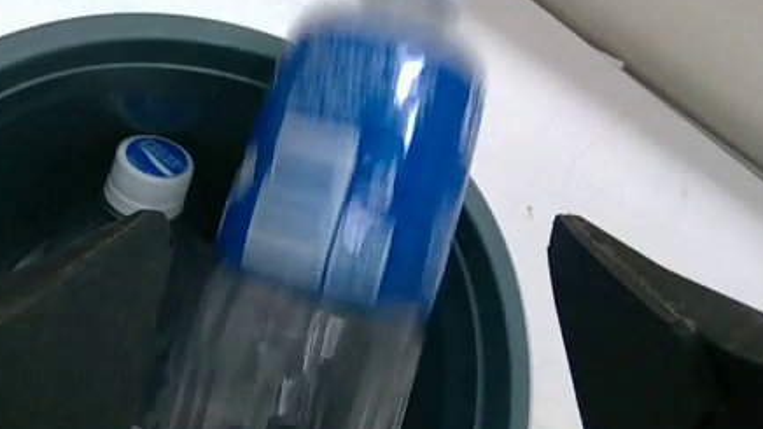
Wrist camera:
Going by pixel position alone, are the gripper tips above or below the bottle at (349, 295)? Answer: In the image, the gripper tips are above the bottle at (349, 295).
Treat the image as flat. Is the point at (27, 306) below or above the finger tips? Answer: The point at (27, 306) appears below the finger tips in the image.
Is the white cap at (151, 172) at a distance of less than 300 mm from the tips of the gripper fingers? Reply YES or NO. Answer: YES
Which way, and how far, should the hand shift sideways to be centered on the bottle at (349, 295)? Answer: Relative to the jaws, the side-to-side position of the bottle at (349, 295) is 2 mm left.
